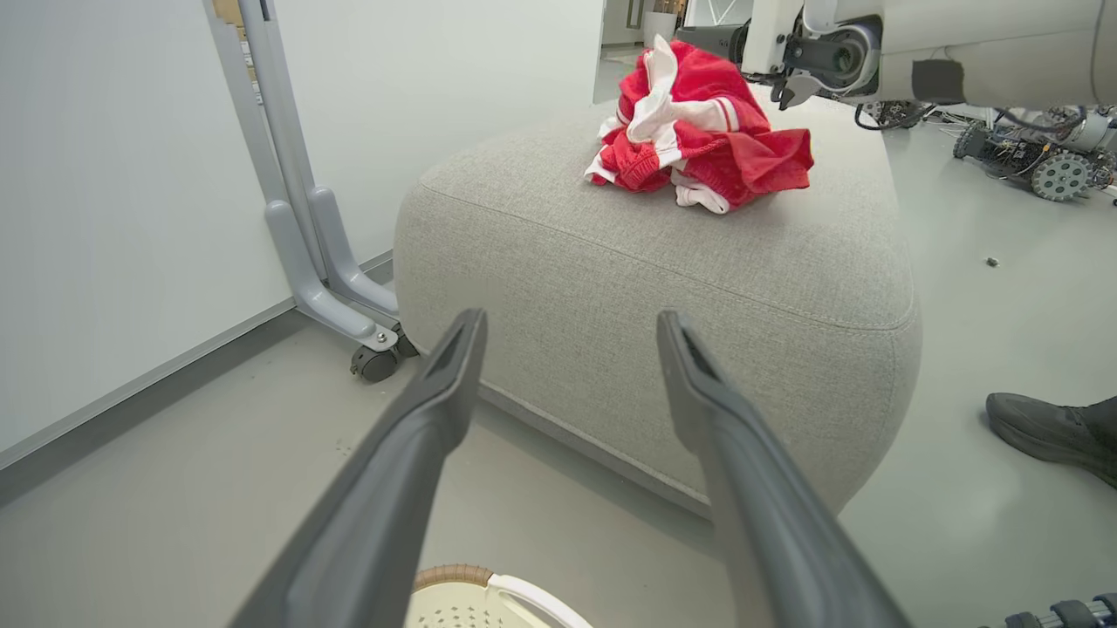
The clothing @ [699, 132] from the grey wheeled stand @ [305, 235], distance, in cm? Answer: ~59.5 cm
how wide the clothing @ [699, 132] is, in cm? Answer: Around 13.9 cm, I'd say.
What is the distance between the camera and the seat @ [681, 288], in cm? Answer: The depth is 35.6 cm.
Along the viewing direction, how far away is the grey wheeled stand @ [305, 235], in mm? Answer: It's 662 mm away.
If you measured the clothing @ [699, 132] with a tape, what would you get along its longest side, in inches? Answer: My estimate is 7.8 in.
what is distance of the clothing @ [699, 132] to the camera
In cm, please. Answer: That's 38.7 cm.
